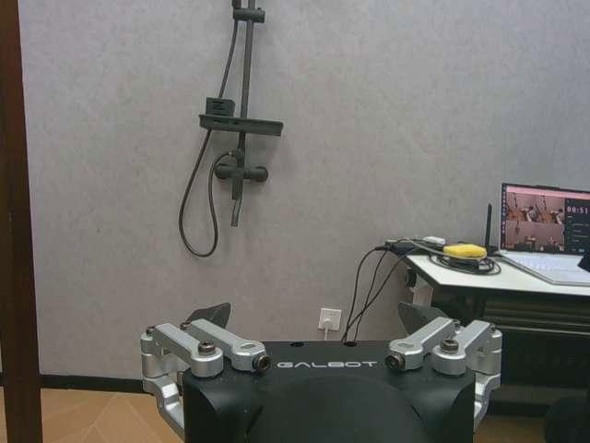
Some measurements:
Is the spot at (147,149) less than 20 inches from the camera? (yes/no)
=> No.
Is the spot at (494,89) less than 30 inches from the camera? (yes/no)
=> No.
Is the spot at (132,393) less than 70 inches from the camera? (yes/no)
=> Yes.
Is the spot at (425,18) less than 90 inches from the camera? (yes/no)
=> Yes.
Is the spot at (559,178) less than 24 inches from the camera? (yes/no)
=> No.
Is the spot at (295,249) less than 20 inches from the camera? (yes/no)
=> No.
